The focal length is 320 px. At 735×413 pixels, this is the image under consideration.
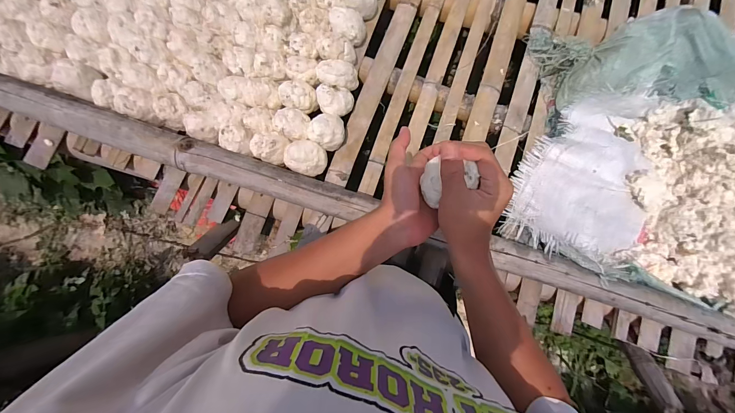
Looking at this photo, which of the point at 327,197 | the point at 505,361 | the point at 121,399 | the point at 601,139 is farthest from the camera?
the point at 601,139

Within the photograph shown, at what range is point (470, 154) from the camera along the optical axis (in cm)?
32.7

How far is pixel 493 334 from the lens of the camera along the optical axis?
1.165ft

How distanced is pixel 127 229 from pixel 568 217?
1549 mm

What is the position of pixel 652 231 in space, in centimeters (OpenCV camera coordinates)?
(56.8, 4.9, 63.4)

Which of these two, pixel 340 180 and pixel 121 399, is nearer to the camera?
pixel 121 399

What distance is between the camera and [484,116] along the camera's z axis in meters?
0.678

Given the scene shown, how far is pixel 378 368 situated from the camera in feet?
0.684

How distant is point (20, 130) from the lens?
64.3cm

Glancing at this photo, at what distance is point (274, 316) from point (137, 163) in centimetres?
58.2

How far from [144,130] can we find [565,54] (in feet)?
2.783

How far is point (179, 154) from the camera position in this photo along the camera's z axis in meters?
0.554

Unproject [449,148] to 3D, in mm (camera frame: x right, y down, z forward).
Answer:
(81, -58, 316)

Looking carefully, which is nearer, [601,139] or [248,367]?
[248,367]

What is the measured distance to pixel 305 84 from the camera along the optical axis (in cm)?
62.0

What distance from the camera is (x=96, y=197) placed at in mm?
1247

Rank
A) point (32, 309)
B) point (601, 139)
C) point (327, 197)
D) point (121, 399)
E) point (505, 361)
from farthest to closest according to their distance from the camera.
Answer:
point (32, 309)
point (601, 139)
point (327, 197)
point (505, 361)
point (121, 399)

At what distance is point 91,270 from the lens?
3.789ft

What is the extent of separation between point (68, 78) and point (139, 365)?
655 mm

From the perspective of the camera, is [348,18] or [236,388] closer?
[236,388]

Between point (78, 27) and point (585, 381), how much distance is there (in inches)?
77.61

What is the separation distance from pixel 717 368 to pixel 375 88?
2.801ft

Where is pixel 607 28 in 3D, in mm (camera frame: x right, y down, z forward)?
(560, -416, 743)
